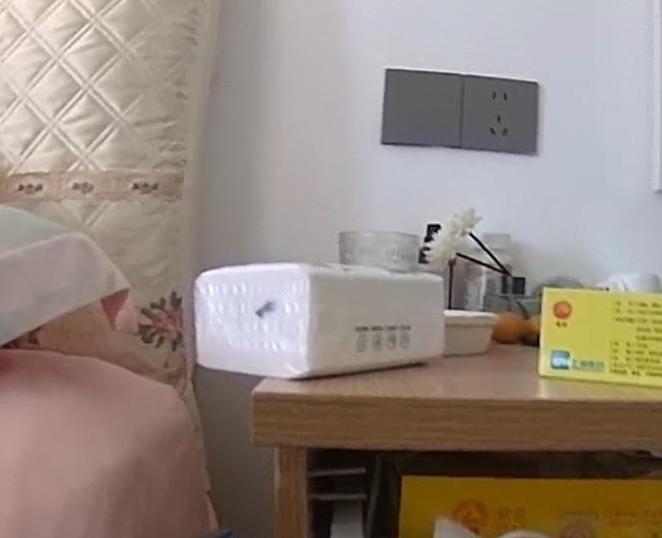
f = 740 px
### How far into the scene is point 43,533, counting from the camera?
291 mm

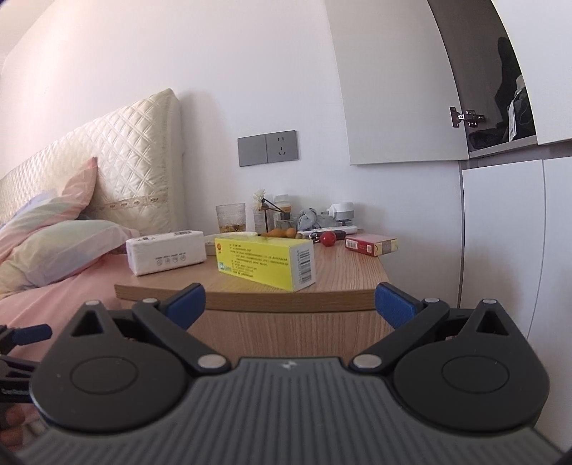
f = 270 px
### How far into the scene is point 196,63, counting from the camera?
728 mm

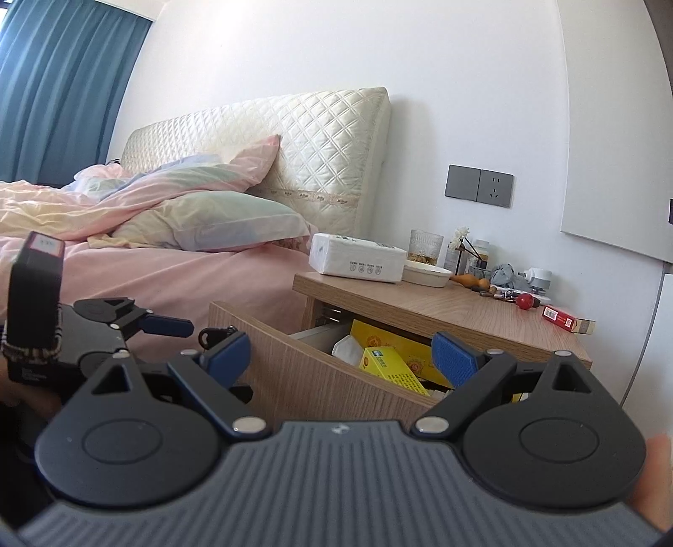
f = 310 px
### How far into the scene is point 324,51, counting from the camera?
938 mm

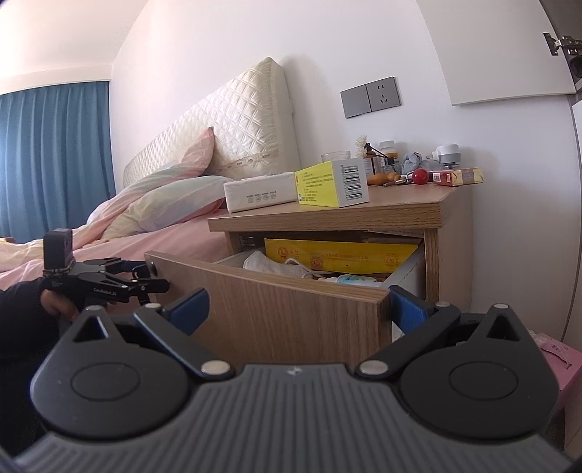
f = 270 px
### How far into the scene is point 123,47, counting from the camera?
1962 mm

